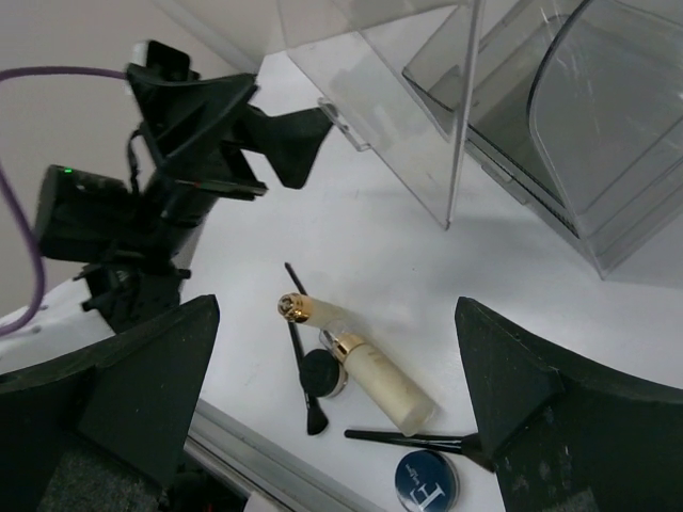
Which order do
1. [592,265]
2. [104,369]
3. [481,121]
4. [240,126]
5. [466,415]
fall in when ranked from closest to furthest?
1. [104,369]
2. [240,126]
3. [592,265]
4. [466,415]
5. [481,121]

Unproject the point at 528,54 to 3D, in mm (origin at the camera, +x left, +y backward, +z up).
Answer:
(-210, -490, 234)

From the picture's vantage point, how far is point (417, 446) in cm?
46.2

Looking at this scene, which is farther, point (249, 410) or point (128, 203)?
point (249, 410)

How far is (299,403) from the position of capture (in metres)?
0.583

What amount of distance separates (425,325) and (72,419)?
45.9 centimetres

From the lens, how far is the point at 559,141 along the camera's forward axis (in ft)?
0.706

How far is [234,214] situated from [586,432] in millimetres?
796

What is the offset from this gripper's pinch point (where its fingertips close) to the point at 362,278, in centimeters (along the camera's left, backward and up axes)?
(-2.2, -43.5, -1.7)

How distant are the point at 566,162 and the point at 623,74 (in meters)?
0.051

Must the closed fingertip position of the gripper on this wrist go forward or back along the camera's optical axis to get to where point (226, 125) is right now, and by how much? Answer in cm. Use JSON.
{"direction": "forward", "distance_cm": 12.2}

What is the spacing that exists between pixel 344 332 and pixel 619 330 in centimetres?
30.7

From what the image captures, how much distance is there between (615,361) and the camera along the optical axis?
38.5cm

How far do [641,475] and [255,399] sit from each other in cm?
63.5

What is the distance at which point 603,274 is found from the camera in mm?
408

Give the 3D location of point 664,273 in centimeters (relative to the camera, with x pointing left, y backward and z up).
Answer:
(-28.9, -38.2, -1.9)

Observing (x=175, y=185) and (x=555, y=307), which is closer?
(x=175, y=185)

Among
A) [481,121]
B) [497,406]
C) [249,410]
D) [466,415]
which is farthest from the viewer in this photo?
[249,410]

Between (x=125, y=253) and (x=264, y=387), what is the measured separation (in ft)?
1.138

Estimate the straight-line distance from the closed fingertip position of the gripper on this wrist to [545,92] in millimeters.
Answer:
132

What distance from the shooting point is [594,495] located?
0.069 metres

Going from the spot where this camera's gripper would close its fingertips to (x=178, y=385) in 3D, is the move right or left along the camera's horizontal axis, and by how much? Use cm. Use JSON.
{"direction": "left", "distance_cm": 4.3}

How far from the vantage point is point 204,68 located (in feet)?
2.911

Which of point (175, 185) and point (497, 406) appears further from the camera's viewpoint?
point (175, 185)

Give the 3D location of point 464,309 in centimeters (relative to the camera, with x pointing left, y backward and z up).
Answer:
(-3.8, -13.9, -1.9)

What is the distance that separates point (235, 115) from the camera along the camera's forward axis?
269 millimetres

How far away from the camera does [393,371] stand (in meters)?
0.489
